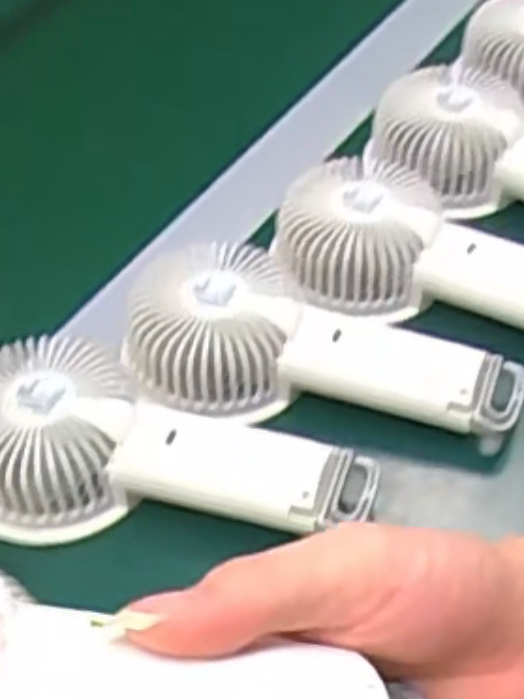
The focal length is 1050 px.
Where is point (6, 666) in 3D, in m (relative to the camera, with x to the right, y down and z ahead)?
(-0.049, 0.061, 0.201)

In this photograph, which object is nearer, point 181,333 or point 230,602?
point 230,602

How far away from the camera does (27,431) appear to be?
0.42 metres

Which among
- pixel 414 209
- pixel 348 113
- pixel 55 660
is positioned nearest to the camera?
pixel 55 660

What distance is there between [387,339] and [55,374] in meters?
0.14

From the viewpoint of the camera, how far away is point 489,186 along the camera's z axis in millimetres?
547

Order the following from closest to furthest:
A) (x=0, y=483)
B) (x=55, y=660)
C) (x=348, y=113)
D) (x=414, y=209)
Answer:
1. (x=55, y=660)
2. (x=0, y=483)
3. (x=414, y=209)
4. (x=348, y=113)

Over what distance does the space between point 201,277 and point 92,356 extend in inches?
2.30

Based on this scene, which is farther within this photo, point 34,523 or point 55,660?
point 34,523

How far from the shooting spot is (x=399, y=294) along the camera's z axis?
50.5 centimetres

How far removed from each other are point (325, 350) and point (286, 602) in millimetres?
241

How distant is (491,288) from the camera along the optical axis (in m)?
0.49

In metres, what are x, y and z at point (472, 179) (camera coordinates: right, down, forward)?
(0.108, -0.086, 0.547)

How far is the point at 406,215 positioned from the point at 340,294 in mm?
48

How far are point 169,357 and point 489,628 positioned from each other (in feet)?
0.78

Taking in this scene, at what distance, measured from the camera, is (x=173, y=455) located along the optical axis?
0.42 metres

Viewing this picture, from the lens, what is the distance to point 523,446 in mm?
459

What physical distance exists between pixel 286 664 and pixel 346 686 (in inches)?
0.57

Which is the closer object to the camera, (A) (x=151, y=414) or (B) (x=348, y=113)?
(A) (x=151, y=414)

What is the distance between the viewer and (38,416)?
428 millimetres

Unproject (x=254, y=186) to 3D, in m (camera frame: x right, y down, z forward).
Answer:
(-0.005, -0.113, 0.763)

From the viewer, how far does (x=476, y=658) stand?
252 mm

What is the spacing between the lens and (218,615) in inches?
8.50
